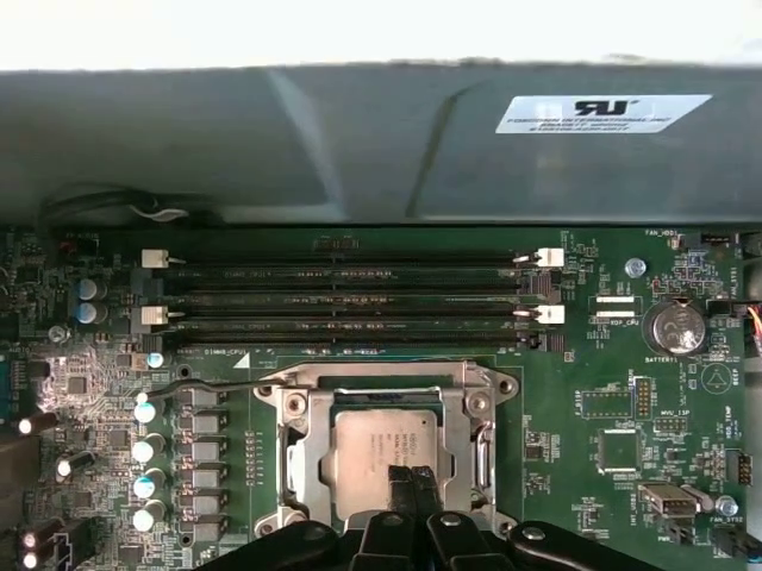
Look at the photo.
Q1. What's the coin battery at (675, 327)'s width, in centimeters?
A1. 2.4 centimeters.

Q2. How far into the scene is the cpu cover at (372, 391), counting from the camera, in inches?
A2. 7.1 inches.

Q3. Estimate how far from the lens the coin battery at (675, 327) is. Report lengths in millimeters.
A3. 180 millimeters.

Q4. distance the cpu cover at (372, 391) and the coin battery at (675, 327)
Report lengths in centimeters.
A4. 12.0 centimeters.

